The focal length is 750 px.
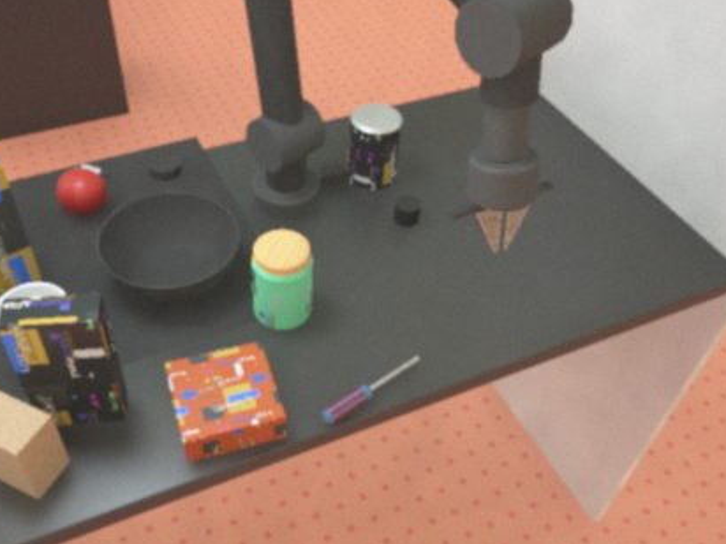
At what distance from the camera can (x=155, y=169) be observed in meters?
1.11

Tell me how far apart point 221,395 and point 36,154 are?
1798 mm

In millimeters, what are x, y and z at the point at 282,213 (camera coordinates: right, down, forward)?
(-117, -82, 1071)

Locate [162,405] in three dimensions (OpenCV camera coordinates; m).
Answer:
(-0.231, 0.154, 0.846)

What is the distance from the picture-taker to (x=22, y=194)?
3.544 feet

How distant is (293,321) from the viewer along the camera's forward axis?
926 millimetres

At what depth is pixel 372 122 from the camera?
3.536 ft

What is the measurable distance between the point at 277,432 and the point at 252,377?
2.63 inches

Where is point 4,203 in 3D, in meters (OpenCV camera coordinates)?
(-0.417, -0.079, 0.854)

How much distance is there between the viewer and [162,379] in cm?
87.1

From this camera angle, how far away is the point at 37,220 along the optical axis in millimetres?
1044

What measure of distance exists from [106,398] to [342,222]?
43.6 cm

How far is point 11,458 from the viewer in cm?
70.3

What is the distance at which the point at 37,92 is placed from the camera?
229.2 cm

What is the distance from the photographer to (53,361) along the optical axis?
0.74m
